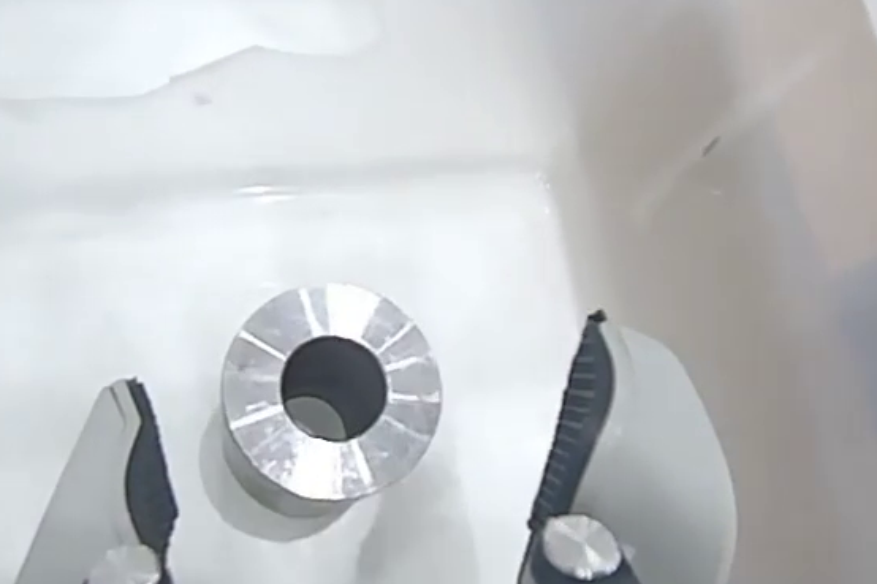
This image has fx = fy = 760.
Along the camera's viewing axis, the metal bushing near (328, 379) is 13.7 cm out.
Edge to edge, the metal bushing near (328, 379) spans 3.7 cm.
